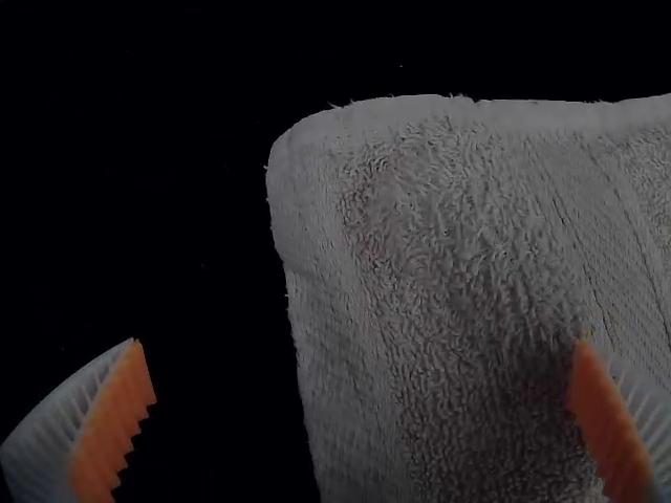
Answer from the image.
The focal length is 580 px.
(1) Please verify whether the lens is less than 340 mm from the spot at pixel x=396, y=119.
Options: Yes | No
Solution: Yes
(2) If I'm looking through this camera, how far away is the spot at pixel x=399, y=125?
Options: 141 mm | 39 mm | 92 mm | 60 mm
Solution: 141 mm
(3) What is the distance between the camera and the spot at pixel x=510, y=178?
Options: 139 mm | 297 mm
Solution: 139 mm
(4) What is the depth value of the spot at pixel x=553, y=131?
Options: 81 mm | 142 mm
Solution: 142 mm
